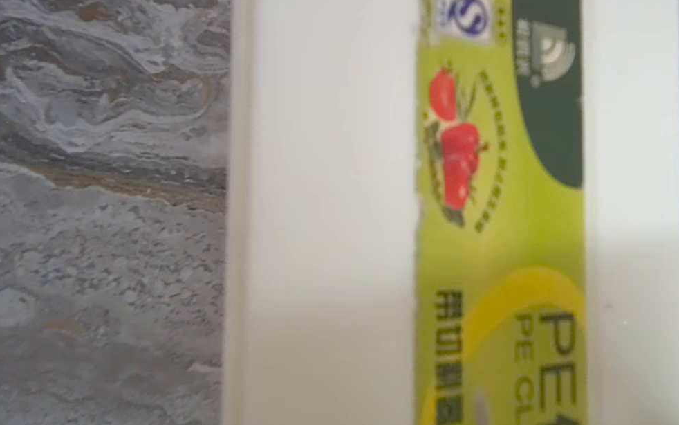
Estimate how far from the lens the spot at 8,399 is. It's about 0.154 metres away.
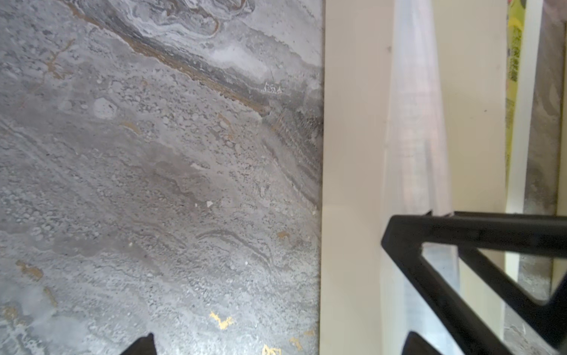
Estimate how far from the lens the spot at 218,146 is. It's about 0.153 metres away.
